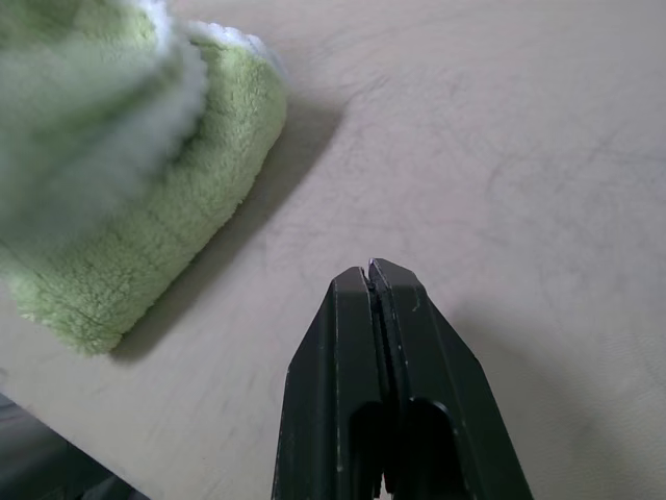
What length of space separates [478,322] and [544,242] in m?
0.035

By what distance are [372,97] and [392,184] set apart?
2.08 inches

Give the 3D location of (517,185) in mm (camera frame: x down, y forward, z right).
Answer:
(-22, 142, 65)

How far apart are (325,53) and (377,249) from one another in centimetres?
12.2

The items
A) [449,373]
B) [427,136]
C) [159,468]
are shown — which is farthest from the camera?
[427,136]

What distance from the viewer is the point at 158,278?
5.54 inches

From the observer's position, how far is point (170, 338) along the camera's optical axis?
13.6 cm

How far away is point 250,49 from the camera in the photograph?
0.146 metres

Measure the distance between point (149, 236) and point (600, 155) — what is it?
6.20 inches

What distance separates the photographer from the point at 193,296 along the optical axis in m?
0.142

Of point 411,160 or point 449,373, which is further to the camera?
point 411,160

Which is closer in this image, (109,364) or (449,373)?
(449,373)

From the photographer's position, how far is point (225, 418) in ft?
0.395

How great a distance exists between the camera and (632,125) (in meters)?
0.146

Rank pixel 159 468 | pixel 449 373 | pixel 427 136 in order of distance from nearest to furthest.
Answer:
1. pixel 449 373
2. pixel 159 468
3. pixel 427 136

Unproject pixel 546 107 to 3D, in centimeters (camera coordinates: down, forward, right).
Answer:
(-5.6, 15.9, 8.5)

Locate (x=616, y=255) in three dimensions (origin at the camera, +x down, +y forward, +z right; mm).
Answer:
(2, 121, 85)

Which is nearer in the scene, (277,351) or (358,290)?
(358,290)

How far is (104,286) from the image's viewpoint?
13.1 cm

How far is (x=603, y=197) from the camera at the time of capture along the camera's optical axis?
0.436 feet

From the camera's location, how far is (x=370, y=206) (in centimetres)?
14.9

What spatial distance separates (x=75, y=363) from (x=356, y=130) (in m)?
0.137
